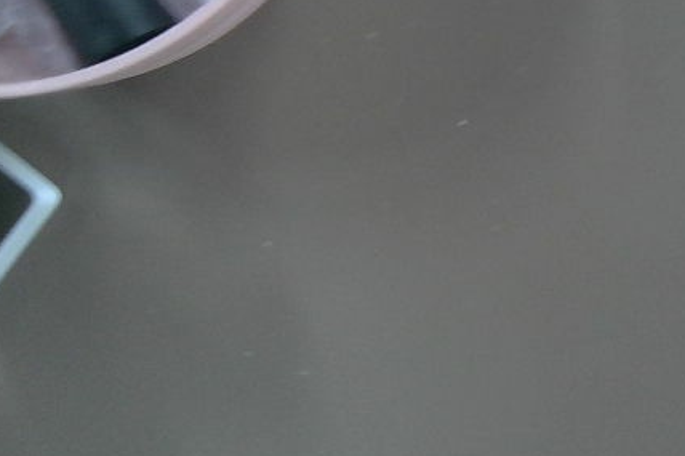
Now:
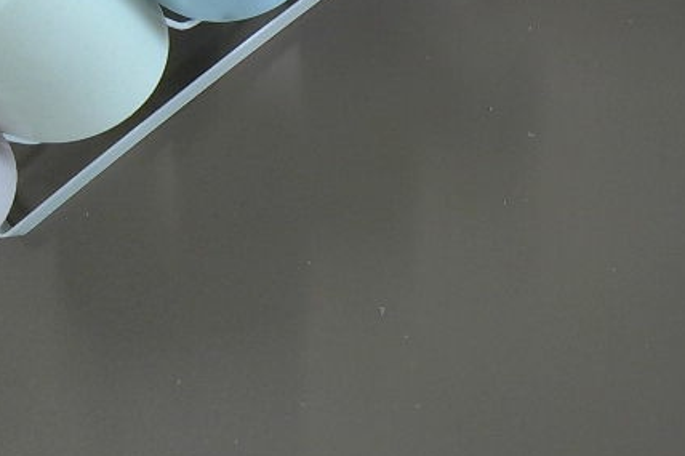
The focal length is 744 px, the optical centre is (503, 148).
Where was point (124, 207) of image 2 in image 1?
out of view
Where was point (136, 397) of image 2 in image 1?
out of view
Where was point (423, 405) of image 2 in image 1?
out of view
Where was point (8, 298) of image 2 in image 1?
out of view
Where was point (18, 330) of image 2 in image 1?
out of view
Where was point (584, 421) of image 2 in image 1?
out of view
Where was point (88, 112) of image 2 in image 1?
out of view
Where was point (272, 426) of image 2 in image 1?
out of view
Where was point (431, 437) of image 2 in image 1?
out of view
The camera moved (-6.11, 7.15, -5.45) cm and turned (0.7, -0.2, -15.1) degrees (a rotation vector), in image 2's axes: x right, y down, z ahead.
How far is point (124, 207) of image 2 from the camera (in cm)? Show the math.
In image 1: out of view, so can't triangulate
Depth ≈ 35.6 cm
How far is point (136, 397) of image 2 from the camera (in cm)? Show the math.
In image 1: out of view, so can't triangulate
Depth ≈ 35.2 cm
